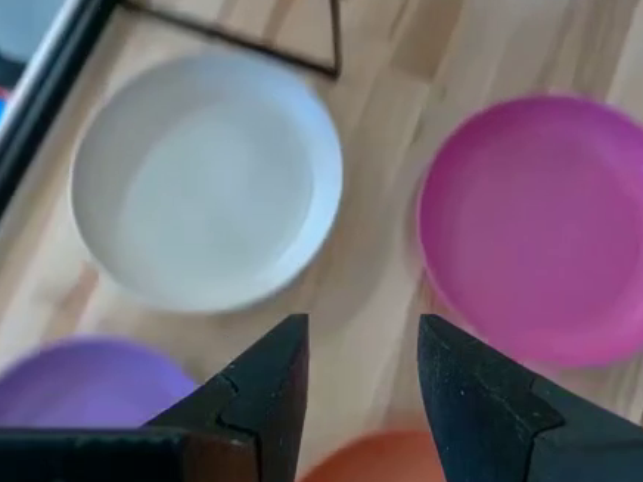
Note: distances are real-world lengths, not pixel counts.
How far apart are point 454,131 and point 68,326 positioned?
32.1 cm

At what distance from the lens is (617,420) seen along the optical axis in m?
0.06

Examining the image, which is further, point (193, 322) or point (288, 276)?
point (193, 322)

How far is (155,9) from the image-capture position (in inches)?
16.22

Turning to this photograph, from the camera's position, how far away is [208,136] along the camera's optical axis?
0.38 metres

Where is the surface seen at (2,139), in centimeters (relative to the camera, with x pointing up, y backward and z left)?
(8.0, -37.8, 25.2)

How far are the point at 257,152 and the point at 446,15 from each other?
196 mm

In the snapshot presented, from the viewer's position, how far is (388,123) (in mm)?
380

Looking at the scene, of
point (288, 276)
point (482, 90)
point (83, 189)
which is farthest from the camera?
point (482, 90)

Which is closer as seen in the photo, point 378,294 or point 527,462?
point 527,462

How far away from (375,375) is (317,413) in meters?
0.05

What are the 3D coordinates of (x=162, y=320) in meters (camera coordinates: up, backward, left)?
(-0.059, -0.354, 0.118)

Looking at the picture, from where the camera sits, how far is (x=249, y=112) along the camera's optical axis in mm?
378

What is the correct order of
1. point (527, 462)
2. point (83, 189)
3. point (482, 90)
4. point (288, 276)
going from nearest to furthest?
point (527, 462), point (288, 276), point (83, 189), point (482, 90)

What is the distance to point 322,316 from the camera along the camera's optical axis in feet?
1.15

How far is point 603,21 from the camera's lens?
39.1 cm

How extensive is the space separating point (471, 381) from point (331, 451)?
28.2cm

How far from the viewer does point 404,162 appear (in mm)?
372

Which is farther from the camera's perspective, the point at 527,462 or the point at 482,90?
the point at 482,90

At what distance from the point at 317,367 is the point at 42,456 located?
31.6cm

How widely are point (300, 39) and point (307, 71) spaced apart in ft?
0.10

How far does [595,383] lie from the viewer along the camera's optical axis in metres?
0.33

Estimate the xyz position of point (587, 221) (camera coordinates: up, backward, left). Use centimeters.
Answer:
(1.4, -35.2, -19.8)
